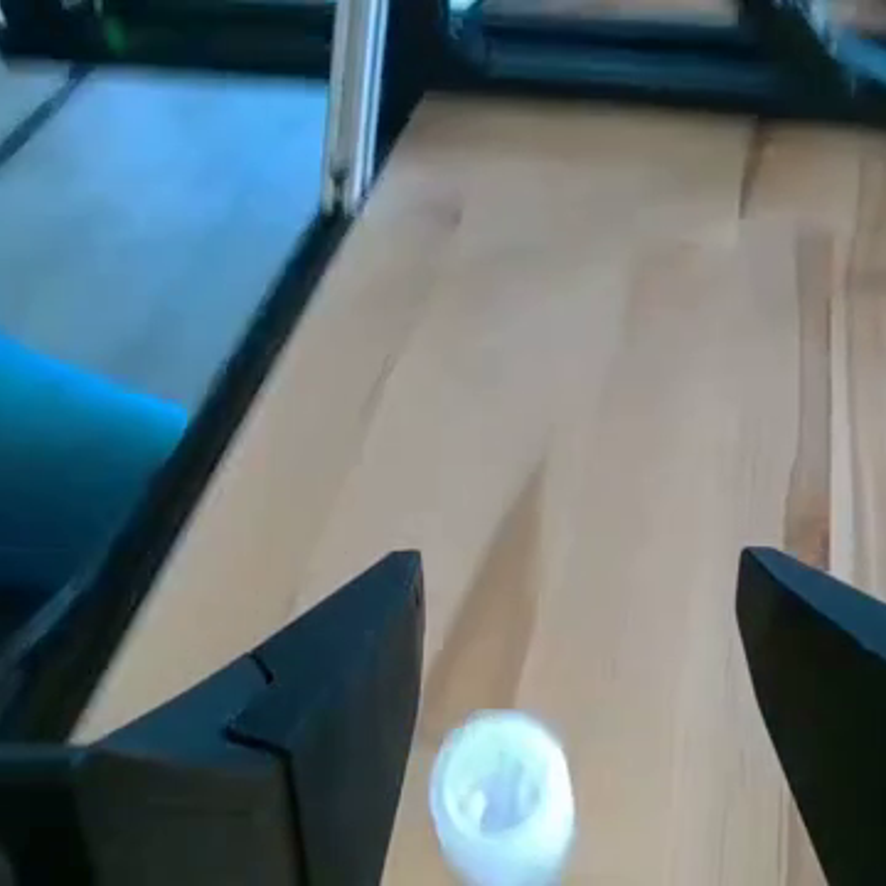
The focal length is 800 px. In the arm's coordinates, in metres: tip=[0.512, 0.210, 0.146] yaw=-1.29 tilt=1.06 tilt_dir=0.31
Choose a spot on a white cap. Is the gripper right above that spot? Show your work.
White cap: at (498, 778)
Spot straight below the gripper: (589, 845)
Error right in the image ≈ -0.020 m
Error up in the image ≈ 0.000 m
Image right, in the arm's axes = (cos(yaw), sin(yaw)) = (cos(-1.29), sin(-1.29)) = (0.277, -0.961)
Image up, in the arm's axes = (-sin(yaw), cos(yaw)) = (0.961, 0.277)
Move = error right × image right + error up × image up = -0.020 × (0.277, -0.961) + 0.000 × (0.961, 0.277) = (-0.006, 0.019) m
New position = tip + move = (0.512, 0.210) + (-0.006, 0.019) = (0.506, 0.229) m
Length of the move = √((-0.006)² + 0.019²) = 0.01992 m
Lined up (within 0.02 m)? 0.01992 < 0.02, so yes
